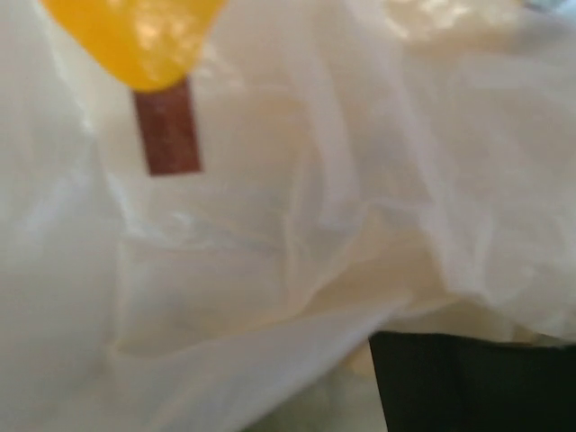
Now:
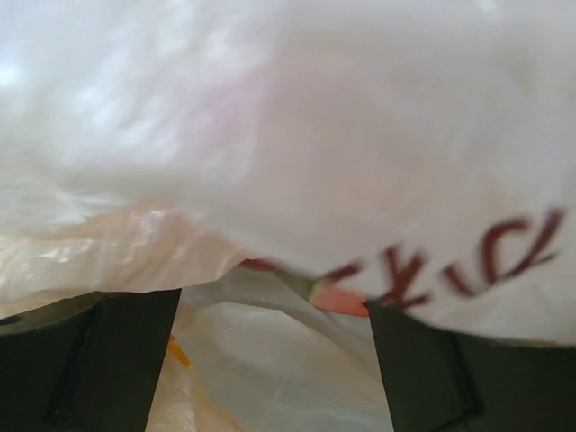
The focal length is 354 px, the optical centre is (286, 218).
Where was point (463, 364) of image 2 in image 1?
on the gripper
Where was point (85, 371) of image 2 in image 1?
on the gripper
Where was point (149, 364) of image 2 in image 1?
on the gripper
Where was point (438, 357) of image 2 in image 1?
on the gripper
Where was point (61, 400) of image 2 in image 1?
on the gripper
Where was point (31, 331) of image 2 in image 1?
on the gripper
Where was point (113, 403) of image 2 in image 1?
on the gripper
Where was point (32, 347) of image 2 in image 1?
on the gripper
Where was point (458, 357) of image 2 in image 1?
on the gripper
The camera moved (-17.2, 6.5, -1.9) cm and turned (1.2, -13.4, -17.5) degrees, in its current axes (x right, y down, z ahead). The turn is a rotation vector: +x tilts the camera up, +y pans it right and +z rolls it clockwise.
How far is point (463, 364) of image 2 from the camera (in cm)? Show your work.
Match in image 1: it moves with the camera, so can't triangulate
Depth ≈ 6.7 cm
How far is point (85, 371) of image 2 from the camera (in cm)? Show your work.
Match in image 1: it moves with the camera, so can't triangulate
Depth ≈ 7.9 cm
